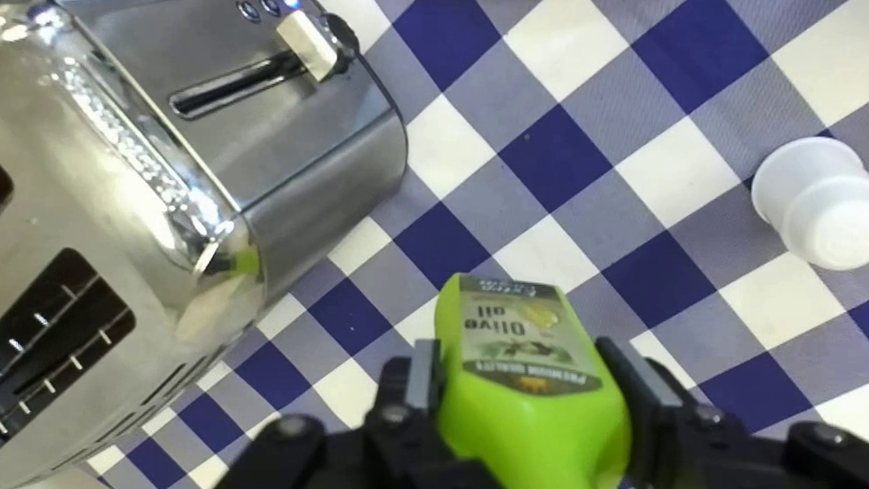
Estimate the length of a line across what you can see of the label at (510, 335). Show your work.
Real span ≈ 3.1 cm
Endpoints: (462, 335), (580, 335)
Span in pixels = 580 - 462 = 118 px
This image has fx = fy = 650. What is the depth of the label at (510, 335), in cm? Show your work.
Depth = focal length · real span / span in pixels = 650 · 3.1 / 118 = 17.1 cm
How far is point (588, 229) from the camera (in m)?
0.354
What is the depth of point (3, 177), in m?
0.251
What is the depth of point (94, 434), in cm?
26.0
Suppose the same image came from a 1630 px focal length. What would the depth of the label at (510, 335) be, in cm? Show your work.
Depth = focal length · real span / span in pixels = 1630 · 3.1 / 118 = 42.8 cm
